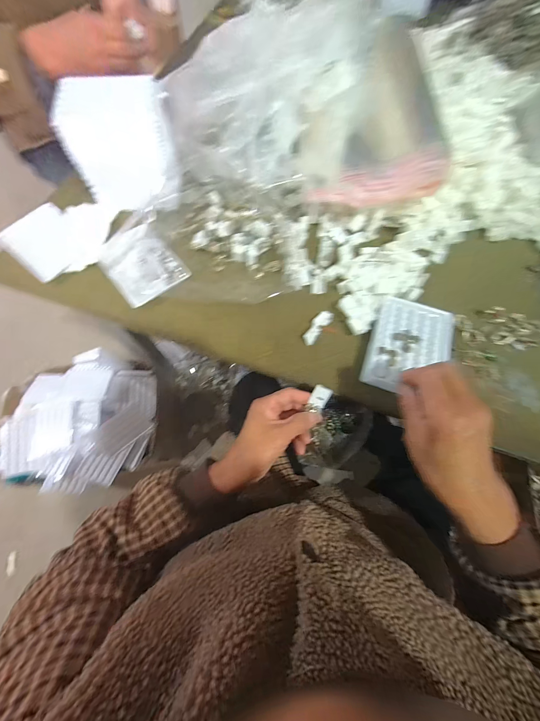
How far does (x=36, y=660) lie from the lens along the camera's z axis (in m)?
0.172

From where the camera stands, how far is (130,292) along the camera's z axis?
1.266 feet

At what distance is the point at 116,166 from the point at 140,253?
147 millimetres

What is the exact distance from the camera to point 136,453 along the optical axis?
0.719 m

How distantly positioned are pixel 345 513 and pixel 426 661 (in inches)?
8.88

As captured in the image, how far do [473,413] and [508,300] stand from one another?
1.328 feet

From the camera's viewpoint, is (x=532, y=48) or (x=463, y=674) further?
(x=532, y=48)

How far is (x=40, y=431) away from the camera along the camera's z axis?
2.197 feet

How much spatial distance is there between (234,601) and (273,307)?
33.0cm

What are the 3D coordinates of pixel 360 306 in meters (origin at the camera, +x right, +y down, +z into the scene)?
(0.132, -0.078, 0.389)

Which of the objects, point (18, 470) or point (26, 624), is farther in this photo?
point (18, 470)

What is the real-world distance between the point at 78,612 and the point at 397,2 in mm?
1268

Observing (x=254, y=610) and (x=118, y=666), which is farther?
(x=254, y=610)

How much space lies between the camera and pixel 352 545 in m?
0.248

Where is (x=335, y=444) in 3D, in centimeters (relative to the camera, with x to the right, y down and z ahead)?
(20.2, 25.8, 82.7)

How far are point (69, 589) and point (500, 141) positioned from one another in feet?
2.574

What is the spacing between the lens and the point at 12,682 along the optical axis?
6.49 inches

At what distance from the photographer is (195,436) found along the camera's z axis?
40.85 inches

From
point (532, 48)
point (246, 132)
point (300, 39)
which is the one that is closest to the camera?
point (300, 39)

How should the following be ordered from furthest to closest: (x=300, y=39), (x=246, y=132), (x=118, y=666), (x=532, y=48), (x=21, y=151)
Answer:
(x=21, y=151)
(x=532, y=48)
(x=246, y=132)
(x=300, y=39)
(x=118, y=666)

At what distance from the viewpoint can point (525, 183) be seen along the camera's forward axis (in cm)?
42.8

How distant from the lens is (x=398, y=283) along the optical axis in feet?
1.310

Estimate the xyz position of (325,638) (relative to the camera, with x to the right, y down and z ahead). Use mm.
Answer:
(36, 182, 176)
